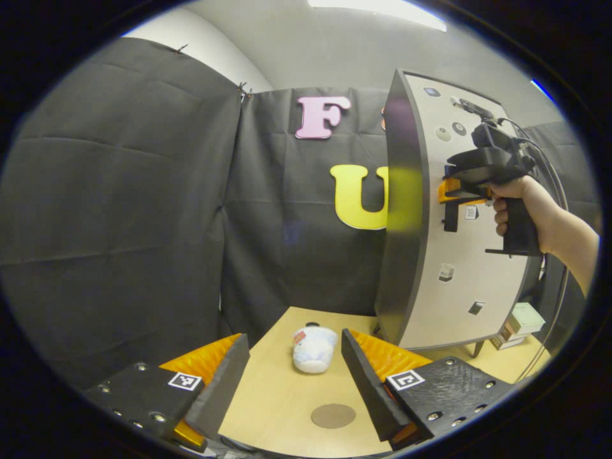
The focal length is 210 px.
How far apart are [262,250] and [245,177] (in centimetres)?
41.5

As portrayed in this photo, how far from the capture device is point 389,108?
0.57 metres

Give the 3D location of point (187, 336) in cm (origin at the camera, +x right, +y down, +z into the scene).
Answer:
(-52.3, 54.5, 67.6)

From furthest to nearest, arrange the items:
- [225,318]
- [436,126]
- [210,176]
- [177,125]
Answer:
[225,318] > [210,176] > [177,125] > [436,126]

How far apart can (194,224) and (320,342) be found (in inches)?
27.65

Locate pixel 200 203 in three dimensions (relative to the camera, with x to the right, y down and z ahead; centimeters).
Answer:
(-45.8, -13.1, 79.9)

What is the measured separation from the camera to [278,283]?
0.94 metres

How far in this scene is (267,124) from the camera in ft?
3.15

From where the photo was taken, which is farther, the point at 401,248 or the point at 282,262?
the point at 282,262

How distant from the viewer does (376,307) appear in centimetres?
69.3

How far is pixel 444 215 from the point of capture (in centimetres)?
34.9

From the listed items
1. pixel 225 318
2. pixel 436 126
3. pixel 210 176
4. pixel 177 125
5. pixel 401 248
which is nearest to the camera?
pixel 436 126

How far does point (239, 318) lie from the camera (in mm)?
959

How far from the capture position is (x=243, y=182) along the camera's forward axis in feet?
3.08

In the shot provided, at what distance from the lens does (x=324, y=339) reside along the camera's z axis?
50.5 cm

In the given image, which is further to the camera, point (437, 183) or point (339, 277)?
point (339, 277)

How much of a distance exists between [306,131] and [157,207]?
2.630 ft

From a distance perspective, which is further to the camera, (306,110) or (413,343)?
(306,110)

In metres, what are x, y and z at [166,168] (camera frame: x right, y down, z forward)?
(-0.542, -0.277, 0.631)

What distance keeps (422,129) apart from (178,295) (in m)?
1.02

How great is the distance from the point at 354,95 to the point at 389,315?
1218 millimetres

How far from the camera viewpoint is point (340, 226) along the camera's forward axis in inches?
34.58

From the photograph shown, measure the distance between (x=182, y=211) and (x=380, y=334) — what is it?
0.99 m
